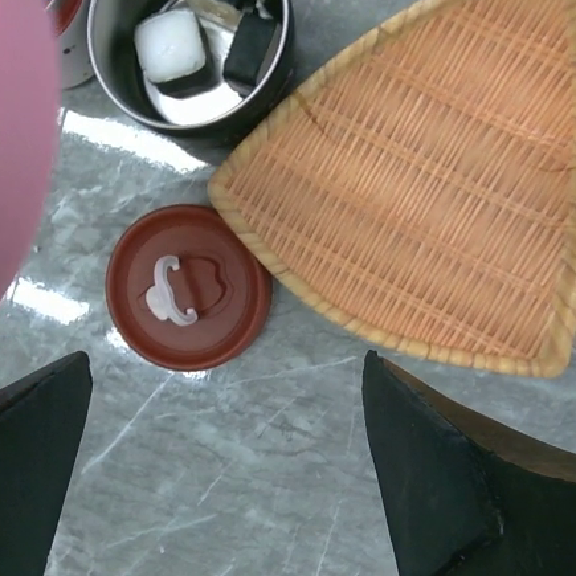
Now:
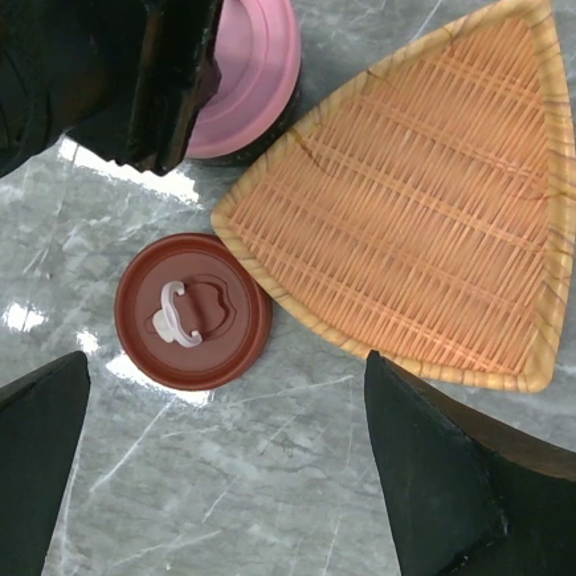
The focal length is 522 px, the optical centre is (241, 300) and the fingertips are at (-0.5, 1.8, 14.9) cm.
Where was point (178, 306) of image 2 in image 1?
[172, 282]
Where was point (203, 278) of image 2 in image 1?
[199, 253]
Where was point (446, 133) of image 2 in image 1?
[463, 97]
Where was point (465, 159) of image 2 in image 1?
[482, 126]
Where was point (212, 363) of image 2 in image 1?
[208, 342]
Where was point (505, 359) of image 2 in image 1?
[518, 342]
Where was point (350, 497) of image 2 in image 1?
[350, 482]
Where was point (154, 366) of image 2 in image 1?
[147, 344]
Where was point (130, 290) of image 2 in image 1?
[122, 265]
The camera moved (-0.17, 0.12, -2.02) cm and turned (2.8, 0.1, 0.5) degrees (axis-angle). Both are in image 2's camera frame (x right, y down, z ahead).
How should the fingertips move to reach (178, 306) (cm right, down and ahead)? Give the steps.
Same point in image 1: (172, 282)
Lens distortion: small
Without the rotation = (172, 282) rotated by (-2.8, -0.1, -0.5) degrees = (171, 308)
Parallax in x = 171 − 178 = -7 px, too small to triangulate
Depth by eye ≈ 37.3 cm
Right of the camera = (x − centre x) × depth / focal length = (178 − 241) × 37.3 / 522 = -4.5 cm
Down from the camera = (y − centre y) × depth / focal length = (306 − 300) × 37.3 / 522 = 0.4 cm
Offset = (right, down, depth) − fingertips = (-4.5, 0.4, 37.3) − (-0.5, 1.8, 14.9) = (-4.0, -1.4, 22.4) cm
Would the fingertips close on that exact spot? no
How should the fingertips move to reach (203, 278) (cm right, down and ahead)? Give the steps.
Same point in image 1: (199, 253)
Lens distortion: small
Without the rotation = (199, 253) rotated by (-2.8, -0.1, -0.5) degrees = (198, 279)
Parallax in x = 198 − 203 = -5 px, too small to triangulate
Depth by eye ≈ 37.3 cm
Right of the camera = (x − centre x) × depth / focal length = (203 − 241) × 37.3 / 522 = -2.7 cm
Down from the camera = (y − centre y) × depth / focal length = (278 − 300) × 37.3 / 522 = -1.6 cm
Offset = (right, down, depth) − fingertips = (-2.7, -1.6, 37.3) − (-0.5, 1.8, 14.9) = (-2.2, -3.4, 22.4) cm
Would the fingertips close on that exact spot? no
